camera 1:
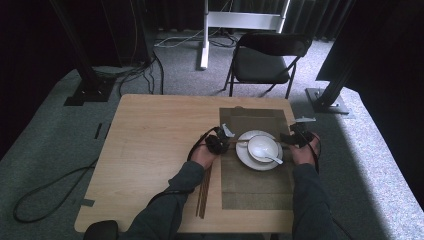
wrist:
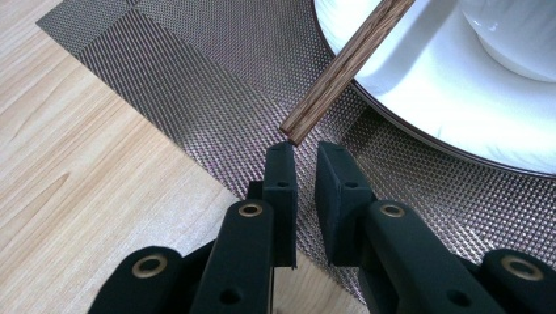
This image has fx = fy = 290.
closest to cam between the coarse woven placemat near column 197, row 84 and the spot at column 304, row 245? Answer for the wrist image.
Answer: The spot at column 304, row 245
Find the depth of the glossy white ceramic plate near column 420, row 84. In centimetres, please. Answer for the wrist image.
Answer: 13.3 centimeters
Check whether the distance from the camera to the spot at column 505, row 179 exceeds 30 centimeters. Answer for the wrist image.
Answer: No
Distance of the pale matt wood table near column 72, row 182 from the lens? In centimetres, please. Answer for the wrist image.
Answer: 14.6 centimeters
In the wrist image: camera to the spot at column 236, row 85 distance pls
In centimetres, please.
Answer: 15.5 centimeters
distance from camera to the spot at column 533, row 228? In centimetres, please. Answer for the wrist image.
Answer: 11.2 centimeters
